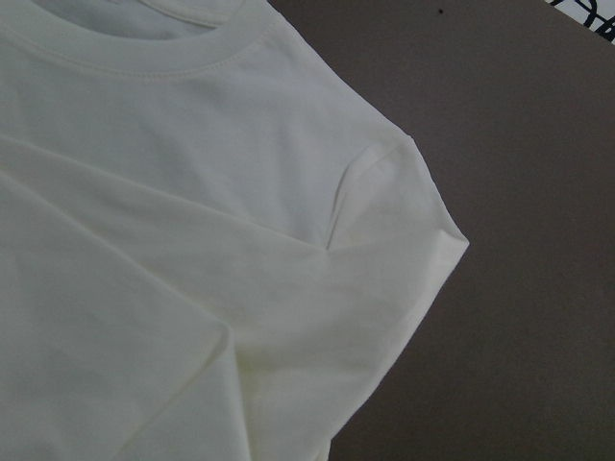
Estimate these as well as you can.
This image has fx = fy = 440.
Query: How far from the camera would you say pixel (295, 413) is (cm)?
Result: Close to 19.9 centimeters.
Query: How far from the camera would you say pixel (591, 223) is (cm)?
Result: Close to 31.9 centimeters.
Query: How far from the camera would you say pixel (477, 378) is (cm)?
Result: Close to 25.5 centimeters.
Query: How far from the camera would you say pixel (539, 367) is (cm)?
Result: Close to 27.0 centimeters.
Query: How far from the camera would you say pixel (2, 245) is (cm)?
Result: Close to 20.0 centimeters.
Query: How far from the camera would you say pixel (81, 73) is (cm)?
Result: Close to 23.6 centimeters.
